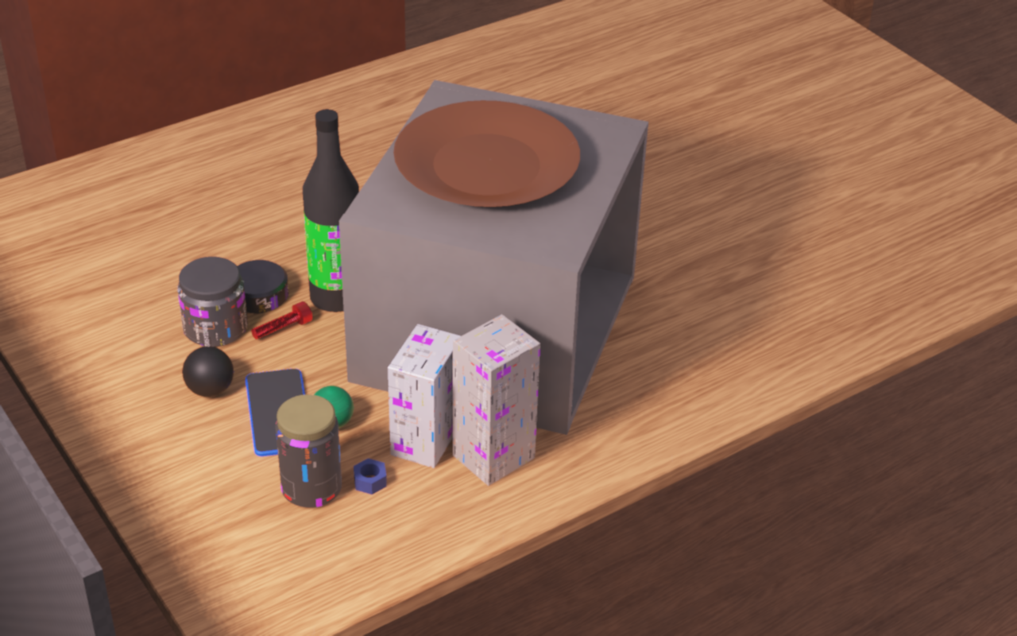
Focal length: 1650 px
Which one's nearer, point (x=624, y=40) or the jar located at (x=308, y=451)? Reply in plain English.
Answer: The nearer one is the jar located at (x=308, y=451).
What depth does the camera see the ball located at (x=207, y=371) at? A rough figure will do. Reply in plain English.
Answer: It's roughly 7 feet from the lens.
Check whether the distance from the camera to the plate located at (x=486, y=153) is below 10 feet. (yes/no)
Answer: yes
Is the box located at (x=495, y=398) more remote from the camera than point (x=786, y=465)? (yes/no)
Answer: no
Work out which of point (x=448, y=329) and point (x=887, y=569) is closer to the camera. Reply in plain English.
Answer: Point (x=448, y=329) is closer.
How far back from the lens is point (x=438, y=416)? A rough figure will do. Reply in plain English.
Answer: Looks like 7 feet.
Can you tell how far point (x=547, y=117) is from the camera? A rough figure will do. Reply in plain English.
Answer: About 7 feet from the camera.
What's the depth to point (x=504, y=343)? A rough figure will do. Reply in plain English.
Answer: Depth: 6 feet.
